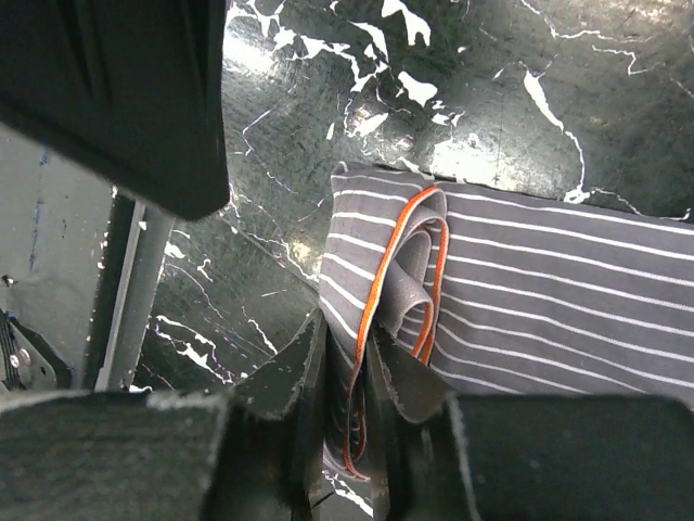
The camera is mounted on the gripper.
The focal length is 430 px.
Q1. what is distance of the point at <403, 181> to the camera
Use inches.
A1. 5.3 inches

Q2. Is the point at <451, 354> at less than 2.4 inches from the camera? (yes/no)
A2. no

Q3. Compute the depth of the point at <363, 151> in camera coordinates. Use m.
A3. 0.154 metres

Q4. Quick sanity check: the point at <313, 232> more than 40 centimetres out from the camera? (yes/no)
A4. no

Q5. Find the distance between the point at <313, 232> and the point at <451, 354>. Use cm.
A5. 7.1 centimetres

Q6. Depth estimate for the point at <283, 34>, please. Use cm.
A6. 15.9 centimetres

